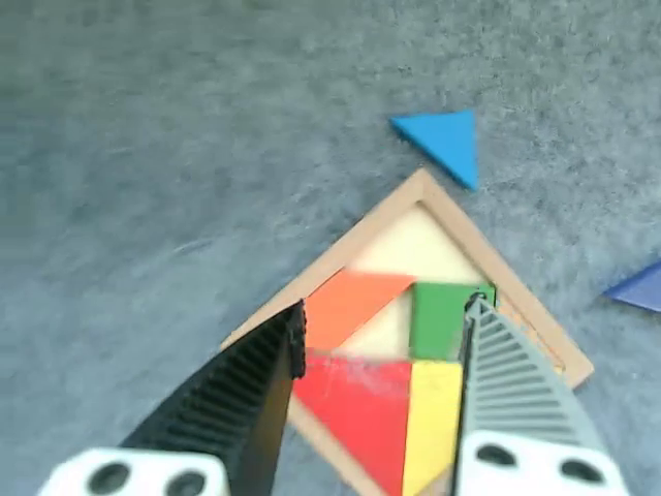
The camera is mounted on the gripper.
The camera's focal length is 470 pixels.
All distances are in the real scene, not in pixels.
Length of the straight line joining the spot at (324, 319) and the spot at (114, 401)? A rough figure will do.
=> ~0.11 meters
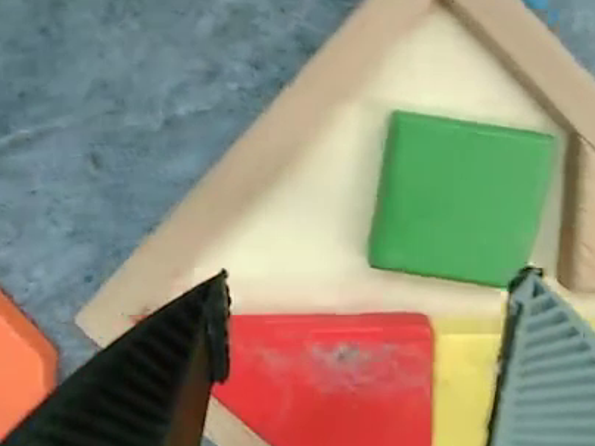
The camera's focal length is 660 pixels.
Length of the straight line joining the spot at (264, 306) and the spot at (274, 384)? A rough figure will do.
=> ~0.02 meters
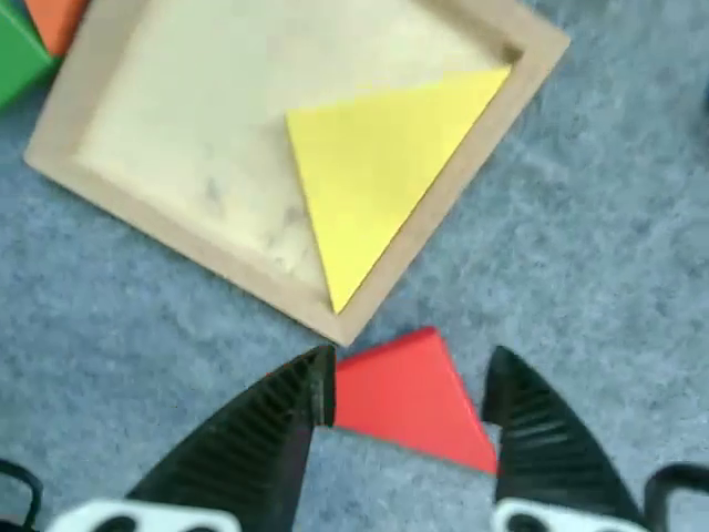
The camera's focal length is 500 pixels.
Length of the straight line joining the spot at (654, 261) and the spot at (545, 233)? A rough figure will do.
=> ~0.04 meters
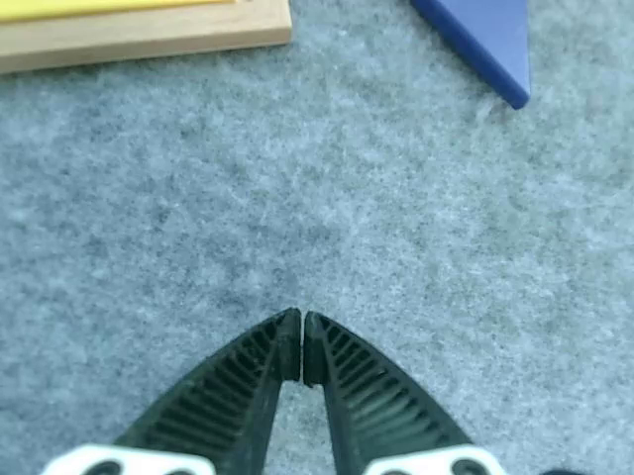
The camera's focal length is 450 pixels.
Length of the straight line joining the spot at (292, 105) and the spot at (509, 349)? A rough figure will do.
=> ~0.10 meters
